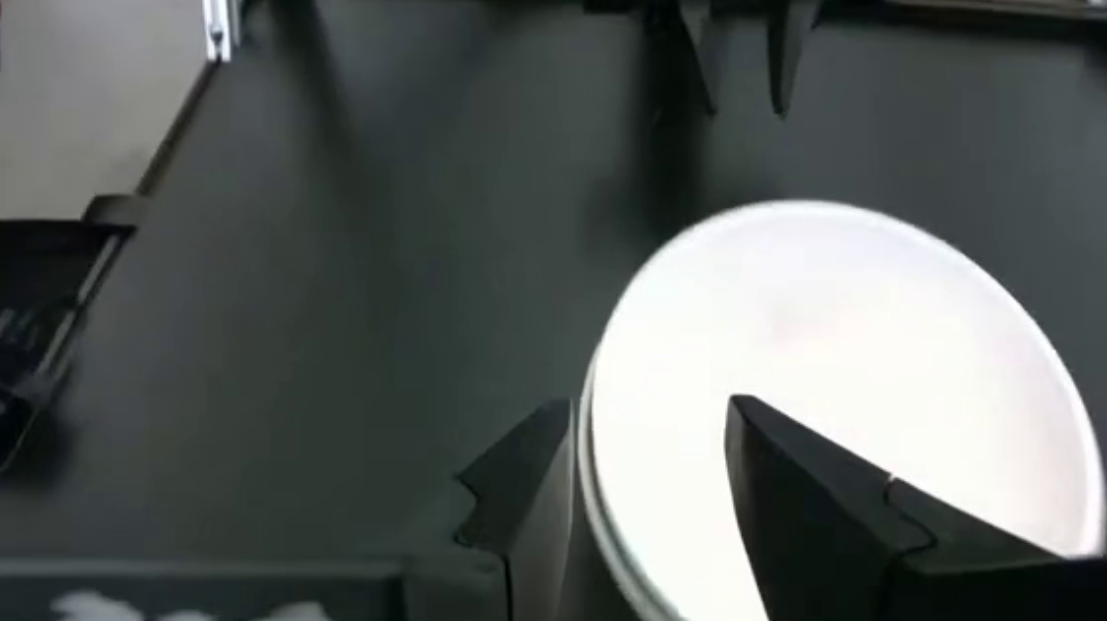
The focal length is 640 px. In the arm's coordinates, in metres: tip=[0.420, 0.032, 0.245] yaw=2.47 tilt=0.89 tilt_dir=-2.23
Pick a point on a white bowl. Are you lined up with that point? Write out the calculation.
White bowl: at (805, 307)
Spot straight below the gripper: (611, 599)
Offset right in the picture ≈ 0.064 m
Offset up in the picture ≈ 0.075 m
Picture right, in the arm's axes = (cos(yaw), sin(yaw)) = (cos(2.47), sin(2.47)) = (-0.783, 0.622)
Picture up, in the arm's axes = (-sin(yaw), cos(yaw)) = (-0.622, -0.783)
Move = offset right × picture right + offset up × picture up = 0.064 × (-0.783, 0.622) + 0.075 × (-0.622, -0.783) = (-0.097, -0.019) m
Target = tip + move = (0.420, 0.032) + (-0.097, -0.019) = (0.323, 0.013) m
Length of the move = √((-0.097)² + (-0.019)²) = 0.099 m
Lined up (within 0.02 m)? 0.099 ≥ 0.02, so no
